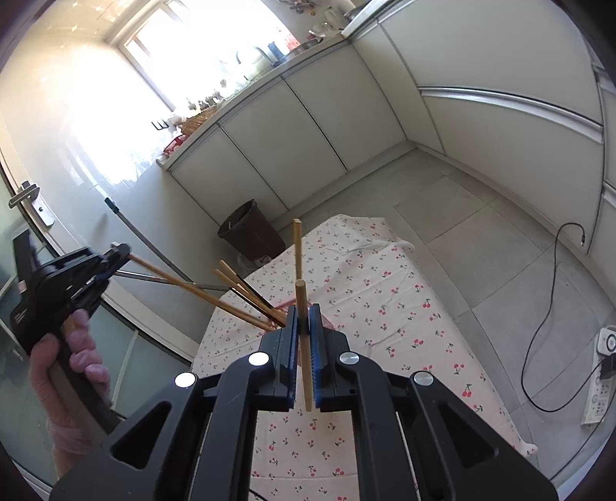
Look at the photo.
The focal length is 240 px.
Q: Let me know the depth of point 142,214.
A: around 85.1 cm
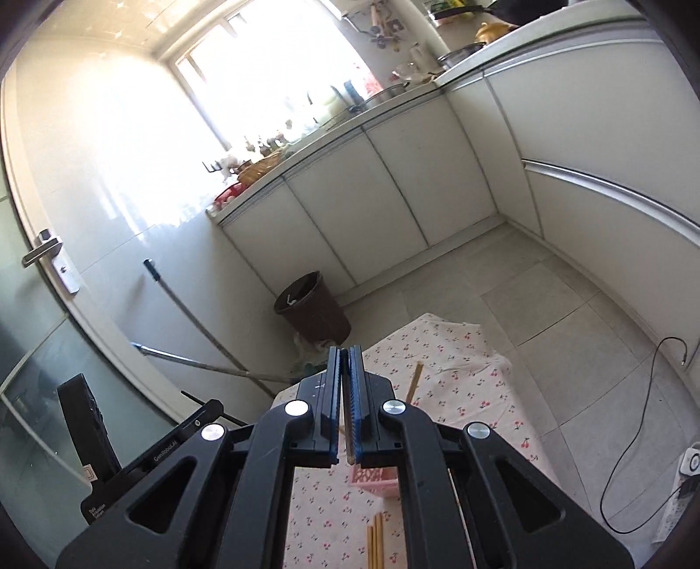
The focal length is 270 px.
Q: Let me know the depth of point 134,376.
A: around 43.5 cm
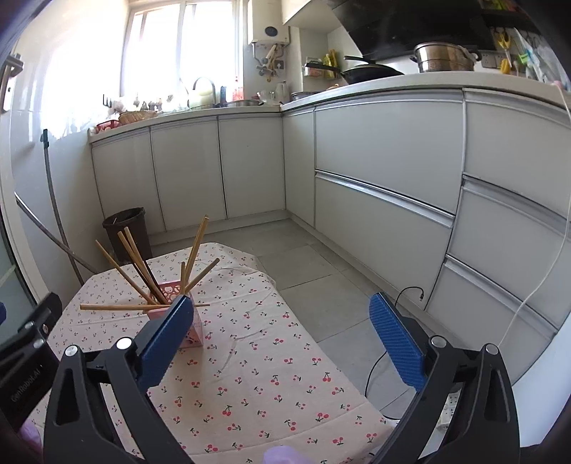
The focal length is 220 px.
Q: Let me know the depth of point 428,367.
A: around 5.3 cm
